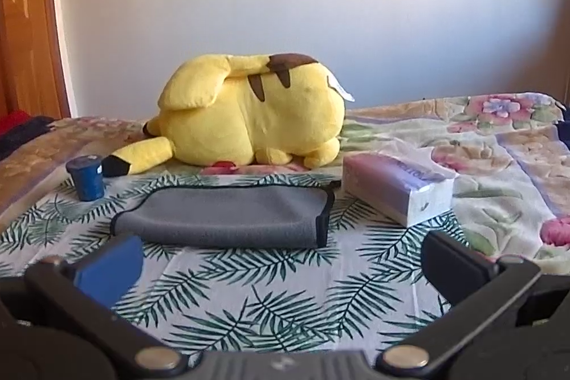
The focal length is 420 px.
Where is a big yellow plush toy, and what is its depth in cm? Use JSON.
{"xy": [239, 110], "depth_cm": 81.1}
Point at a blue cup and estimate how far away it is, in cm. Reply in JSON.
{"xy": [84, 169], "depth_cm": 63.5}
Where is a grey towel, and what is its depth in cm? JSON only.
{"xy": [274, 215], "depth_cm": 55.1}
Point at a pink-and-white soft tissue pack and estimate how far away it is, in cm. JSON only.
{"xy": [397, 179], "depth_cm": 53.0}
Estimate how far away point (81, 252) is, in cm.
49.5
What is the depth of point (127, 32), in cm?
184.7
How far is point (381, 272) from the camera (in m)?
0.436
